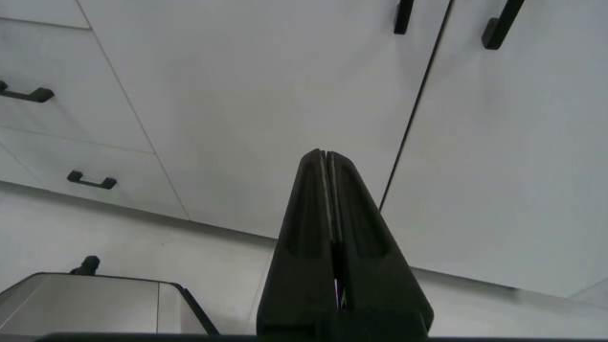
Point x=431, y=42 sits 317 millimetres from the camera.
Comparing point x=524, y=60 and point x=546, y=157, the smaller distance from the camera belongs to point x=524, y=60.
Measured from the camera, point x=587, y=53 is 299 millimetres away.
Taking depth into account, point x=587, y=53 and point x=524, y=60 are 51 millimetres apart.
Between point x=24, y=303 and point x=178, y=56, the one lying at greater depth is point x=24, y=303.
Looking through the camera, point x=478, y=95 is about 352 millimetres away.
The distance of point x=24, y=303 from point x=178, y=56 is about 443 millimetres.
distance from point x=431, y=42 to point x=478, y=95 is roughly 88 millimetres
